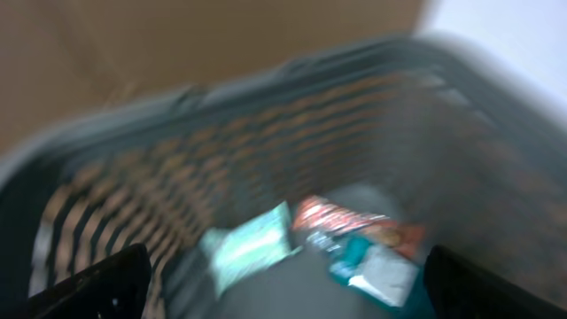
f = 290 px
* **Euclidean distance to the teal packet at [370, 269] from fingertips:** 0.31 metres
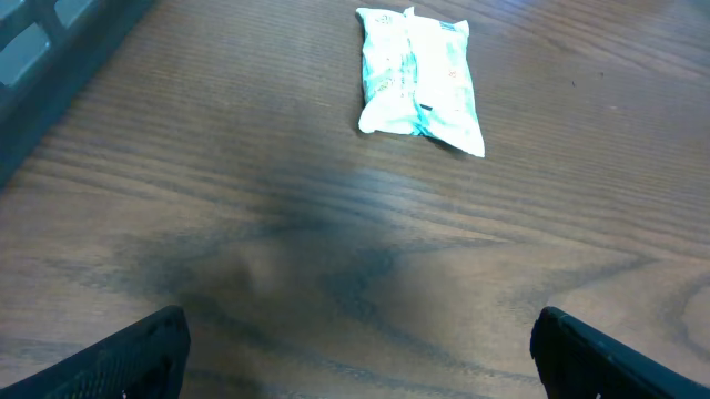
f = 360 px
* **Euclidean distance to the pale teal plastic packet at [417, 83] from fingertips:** 0.18 metres
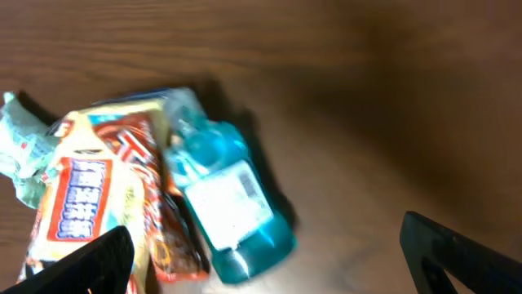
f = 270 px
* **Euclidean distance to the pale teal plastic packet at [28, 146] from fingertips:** 0.28 metres
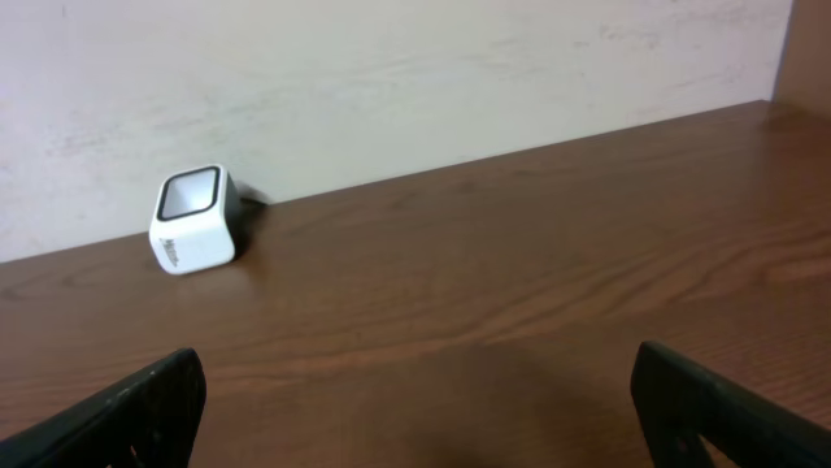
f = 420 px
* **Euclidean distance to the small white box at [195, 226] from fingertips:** 0.45 metres
